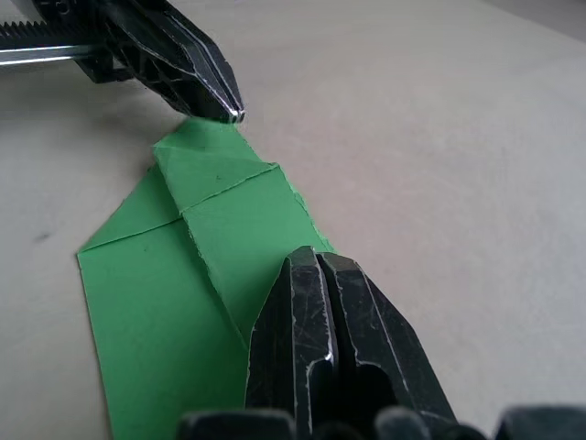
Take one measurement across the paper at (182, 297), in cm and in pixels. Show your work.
Physical size ~ 8.7 cm
Endpoints: (107, 403), (277, 165)
Apparent size = sqrt((277 - 107)**2 + (403 - 165)**2) = 292 px
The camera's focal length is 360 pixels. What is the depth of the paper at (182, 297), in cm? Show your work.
Distance from the camera = focal length * physical size / apparent size = 360 * 8.7 / 292 = 10.7 cm
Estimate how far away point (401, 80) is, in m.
0.16
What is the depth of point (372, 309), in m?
0.07
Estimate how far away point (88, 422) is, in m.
0.08
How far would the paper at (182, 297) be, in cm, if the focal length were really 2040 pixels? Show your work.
Distance from the camera = focal length * physical size / apparent size = 2040 * 8.7 / 292 = 60.8 cm
